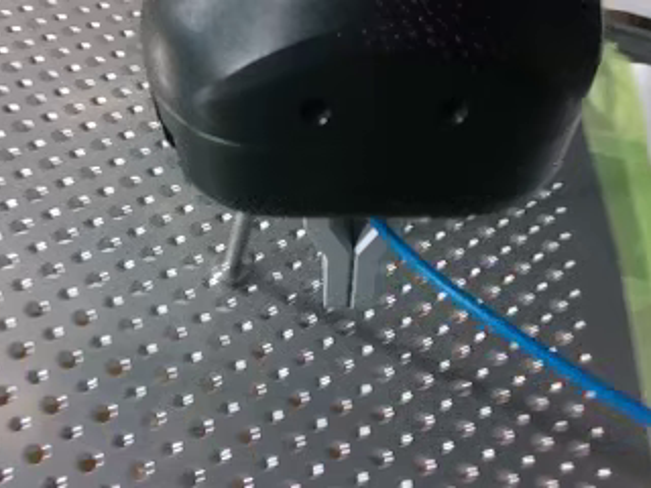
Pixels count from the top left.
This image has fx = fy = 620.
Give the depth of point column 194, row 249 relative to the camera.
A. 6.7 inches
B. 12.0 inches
B. 12.0 inches
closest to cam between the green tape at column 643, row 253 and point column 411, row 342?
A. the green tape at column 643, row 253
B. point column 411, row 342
B. point column 411, row 342
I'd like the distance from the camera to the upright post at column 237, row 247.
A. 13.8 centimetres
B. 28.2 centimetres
B. 28.2 centimetres
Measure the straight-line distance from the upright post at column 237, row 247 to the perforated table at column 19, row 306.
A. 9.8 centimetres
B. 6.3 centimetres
A. 9.8 centimetres
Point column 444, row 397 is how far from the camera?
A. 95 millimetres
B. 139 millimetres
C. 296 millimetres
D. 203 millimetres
C. 296 millimetres
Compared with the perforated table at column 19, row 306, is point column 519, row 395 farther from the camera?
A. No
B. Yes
B. Yes
